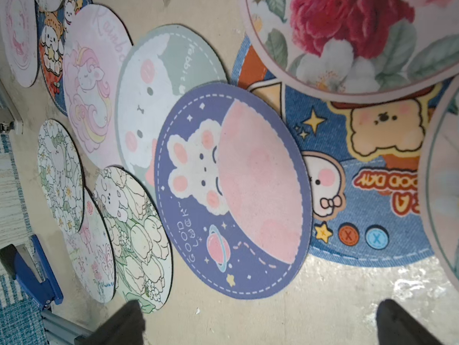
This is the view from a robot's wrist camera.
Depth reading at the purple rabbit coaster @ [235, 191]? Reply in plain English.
Roughly 21.9 centimeters.
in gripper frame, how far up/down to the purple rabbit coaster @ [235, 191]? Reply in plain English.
It's 2.2 centimeters down.
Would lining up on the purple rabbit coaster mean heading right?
Nope.
